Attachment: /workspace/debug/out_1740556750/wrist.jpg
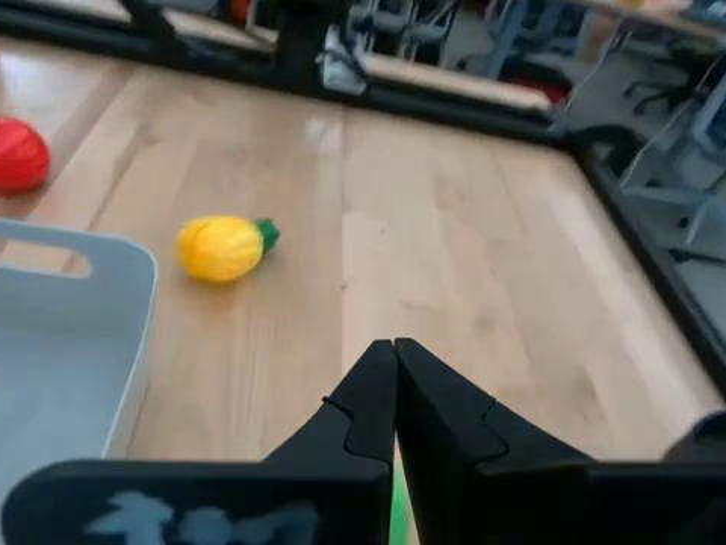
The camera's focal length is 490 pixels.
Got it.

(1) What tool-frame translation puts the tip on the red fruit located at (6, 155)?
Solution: Left by 25.1 cm, up by 1.4 cm, forward by 25.7 cm
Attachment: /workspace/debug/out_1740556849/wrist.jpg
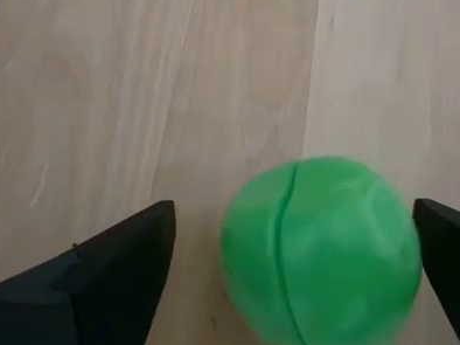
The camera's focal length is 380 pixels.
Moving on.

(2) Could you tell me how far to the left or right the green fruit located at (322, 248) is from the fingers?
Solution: Right by 0.4 cm
